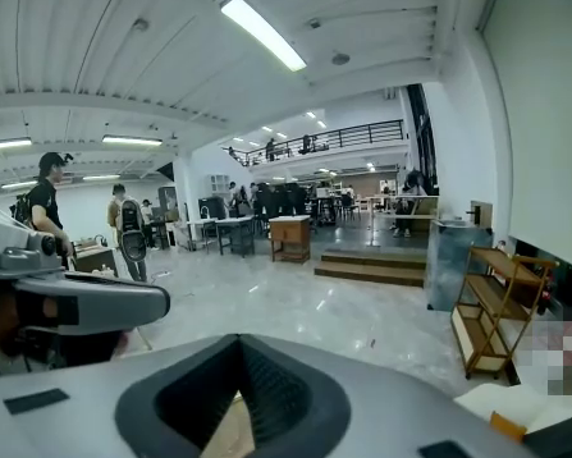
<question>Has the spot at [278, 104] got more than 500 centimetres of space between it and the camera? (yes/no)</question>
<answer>no</answer>
